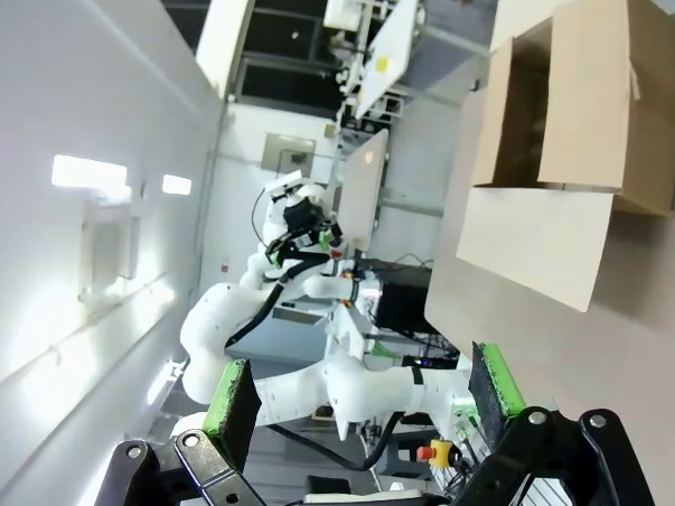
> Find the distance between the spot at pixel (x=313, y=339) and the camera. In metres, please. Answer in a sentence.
The camera is 5.79 m from the spot at pixel (x=313, y=339).
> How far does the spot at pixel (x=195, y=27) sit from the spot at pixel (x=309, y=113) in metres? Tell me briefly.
roughly 1.99 m
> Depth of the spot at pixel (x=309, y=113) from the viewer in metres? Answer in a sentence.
The spot at pixel (x=309, y=113) sits about 5.45 m away.
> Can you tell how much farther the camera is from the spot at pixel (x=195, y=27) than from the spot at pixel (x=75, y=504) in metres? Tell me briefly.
By about 2.29 m.
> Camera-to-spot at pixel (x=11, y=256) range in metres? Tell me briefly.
1.66 m, roughly.
